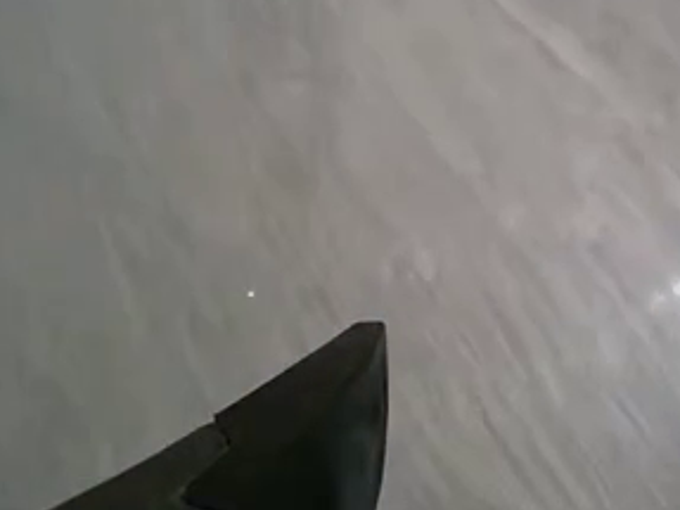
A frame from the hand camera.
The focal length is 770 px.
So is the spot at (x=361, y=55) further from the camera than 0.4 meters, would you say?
nope
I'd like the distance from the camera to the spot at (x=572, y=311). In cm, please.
approximately 15.3 centimeters
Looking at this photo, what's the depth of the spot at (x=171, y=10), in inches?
approximately 9.7 inches
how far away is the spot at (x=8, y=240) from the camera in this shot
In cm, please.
approximately 23.2 centimeters
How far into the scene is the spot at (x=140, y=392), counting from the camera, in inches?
approximately 7.5 inches
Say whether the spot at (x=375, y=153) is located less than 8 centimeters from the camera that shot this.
nope
